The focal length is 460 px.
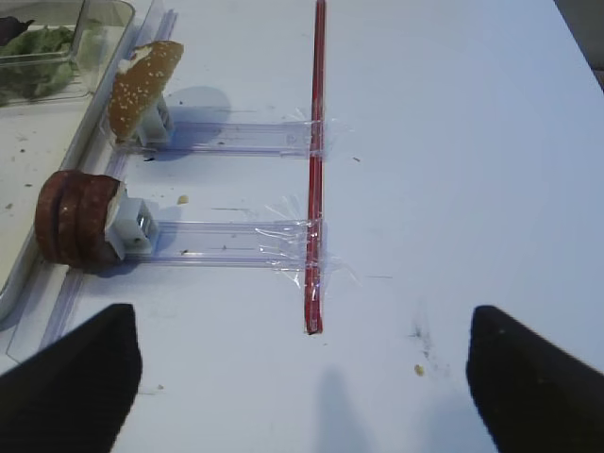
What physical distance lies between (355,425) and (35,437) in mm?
225

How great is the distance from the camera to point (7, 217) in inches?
13.83

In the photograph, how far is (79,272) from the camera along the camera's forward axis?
1.068 feet

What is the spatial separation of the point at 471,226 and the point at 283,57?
255 millimetres

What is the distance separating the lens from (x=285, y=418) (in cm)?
26.8

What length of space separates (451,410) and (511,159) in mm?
215

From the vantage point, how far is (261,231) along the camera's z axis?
0.345 metres

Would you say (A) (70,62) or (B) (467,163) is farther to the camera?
(A) (70,62)

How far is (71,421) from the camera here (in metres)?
0.080

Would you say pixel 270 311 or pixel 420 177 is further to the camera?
pixel 420 177

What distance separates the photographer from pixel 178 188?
371 millimetres

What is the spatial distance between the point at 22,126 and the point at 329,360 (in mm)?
336

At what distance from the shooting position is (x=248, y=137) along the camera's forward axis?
0.404 m

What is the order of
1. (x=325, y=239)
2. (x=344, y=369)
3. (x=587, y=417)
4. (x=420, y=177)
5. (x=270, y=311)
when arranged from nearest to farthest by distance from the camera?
1. (x=587, y=417)
2. (x=344, y=369)
3. (x=270, y=311)
4. (x=325, y=239)
5. (x=420, y=177)

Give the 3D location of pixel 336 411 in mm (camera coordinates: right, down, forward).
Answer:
(19, 116, 270)

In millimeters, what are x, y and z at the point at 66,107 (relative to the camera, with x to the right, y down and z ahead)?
(-217, -96, 424)

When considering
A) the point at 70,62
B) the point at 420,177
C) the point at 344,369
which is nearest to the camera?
the point at 344,369

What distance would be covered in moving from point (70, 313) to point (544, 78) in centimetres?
45.3

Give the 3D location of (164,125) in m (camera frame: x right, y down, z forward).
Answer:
(-0.117, -0.072, 0.386)

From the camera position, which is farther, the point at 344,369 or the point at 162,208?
the point at 162,208

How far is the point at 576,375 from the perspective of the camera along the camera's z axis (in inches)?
3.04

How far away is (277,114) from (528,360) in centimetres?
36.3

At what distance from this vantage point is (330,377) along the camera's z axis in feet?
0.923
